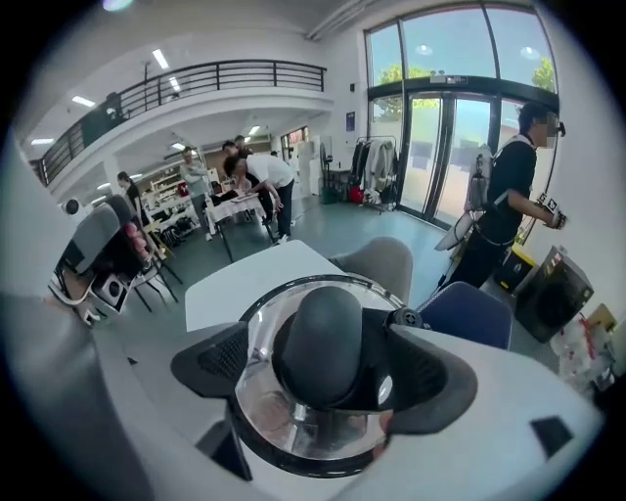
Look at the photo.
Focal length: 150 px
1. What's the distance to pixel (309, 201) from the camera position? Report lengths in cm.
The z-distance from the camera to pixel (309, 201) is 434.0 cm.
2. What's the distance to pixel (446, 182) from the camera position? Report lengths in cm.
The z-distance from the camera to pixel (446, 182) is 216.1 cm.
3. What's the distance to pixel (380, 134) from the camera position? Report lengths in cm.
The z-distance from the camera to pixel (380, 134) is 289.1 cm.
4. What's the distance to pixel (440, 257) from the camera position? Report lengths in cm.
The z-distance from the camera to pixel (440, 257) is 192.2 cm.
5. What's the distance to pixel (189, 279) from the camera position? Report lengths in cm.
The z-distance from the camera to pixel (189, 279) is 180.6 cm.
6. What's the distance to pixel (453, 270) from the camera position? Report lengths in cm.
The z-distance from the camera to pixel (453, 270) is 168.2 cm.
